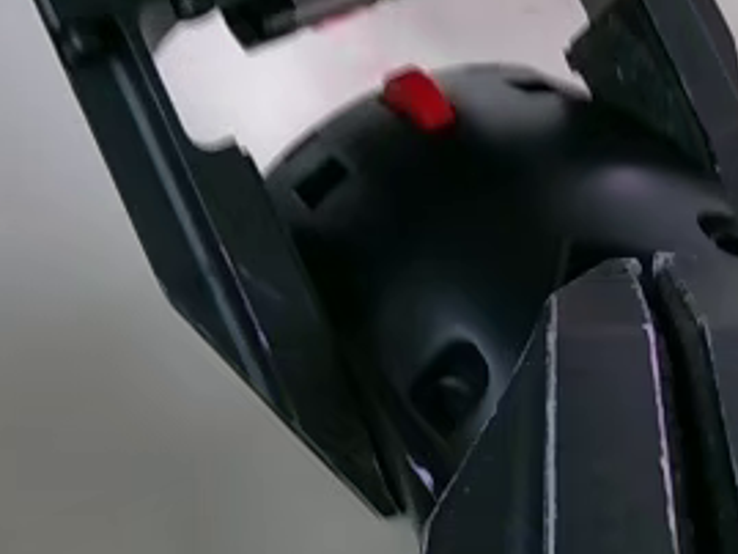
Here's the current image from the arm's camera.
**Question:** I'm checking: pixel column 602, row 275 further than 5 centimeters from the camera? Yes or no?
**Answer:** Yes.

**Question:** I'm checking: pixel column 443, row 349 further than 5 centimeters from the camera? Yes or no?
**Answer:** Yes.

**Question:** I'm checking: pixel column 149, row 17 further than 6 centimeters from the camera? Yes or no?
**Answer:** Yes.

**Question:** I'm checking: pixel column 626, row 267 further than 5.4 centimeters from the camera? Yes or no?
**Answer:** Yes.

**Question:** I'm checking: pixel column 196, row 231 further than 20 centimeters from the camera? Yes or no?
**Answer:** No.

